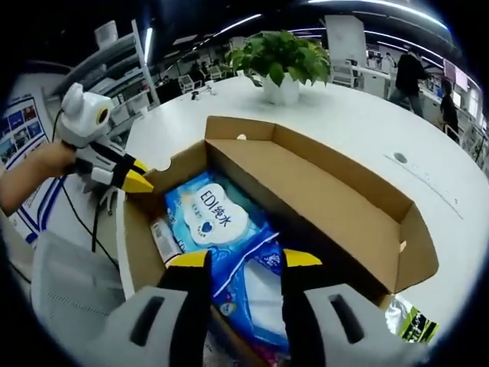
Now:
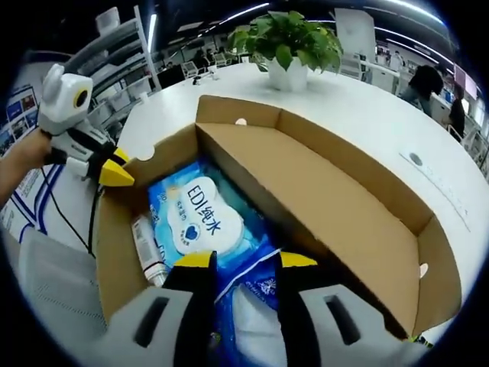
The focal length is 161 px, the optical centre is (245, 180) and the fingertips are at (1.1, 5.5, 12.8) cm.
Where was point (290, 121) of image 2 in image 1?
[284, 135]
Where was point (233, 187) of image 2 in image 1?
[239, 190]
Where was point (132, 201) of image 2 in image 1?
[149, 207]
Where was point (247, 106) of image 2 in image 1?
[246, 123]
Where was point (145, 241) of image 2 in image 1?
[165, 238]
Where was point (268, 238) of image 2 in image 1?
[269, 225]
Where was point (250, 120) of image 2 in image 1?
[249, 135]
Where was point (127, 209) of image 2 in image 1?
[145, 214]
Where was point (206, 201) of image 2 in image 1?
[217, 202]
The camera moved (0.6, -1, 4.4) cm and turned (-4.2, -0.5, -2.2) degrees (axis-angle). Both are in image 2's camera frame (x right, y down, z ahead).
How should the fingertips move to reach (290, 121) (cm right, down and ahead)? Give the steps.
Same point in image 1: (284, 135)
Lens distortion: small
With the camera's turn undone = (284, 135) rotated by (4.2, 0.5, 2.2) degrees = (288, 123)
Shift in x = 288 - 290 = -2 px, too small to triangulate
Depth by eye ~ 25.2 cm
Right of the camera ~ 7.7 cm
Down from the camera ~ -9.9 cm
From the fingertips = (right, down, depth) - fingertips = (7.7, -9.9, 25.2) - (1.1, 5.5, 12.8) = (6.6, -15.4, 12.4) cm
Is that point where the fingertips would close? no
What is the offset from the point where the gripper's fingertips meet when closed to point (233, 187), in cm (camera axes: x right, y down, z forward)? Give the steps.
Same point in image 1: (239, 190)
Lens distortion: small
With the camera's turn undone = (239, 190) rotated by (4.2, 0.5, 2.2) degrees = (240, 178)
Shift in y = 178 - 187 = -9 px, too small to triangulate
Depth by eye ~ 16.7 cm
Right of the camera = (x - centre x) * depth / focal length = (233 - 245) * 16.7 / 161 = -1.2 cm
Down from the camera = (y - centre y) * depth / focal length = (187 - 180) * 16.7 / 161 = 0.7 cm
From the fingertips = (right, down, depth) - fingertips = (-1.2, 0.7, 16.7) - (1.1, 5.5, 12.8) = (-2.3, -4.8, 3.9) cm
Is that point where the fingertips would close? no
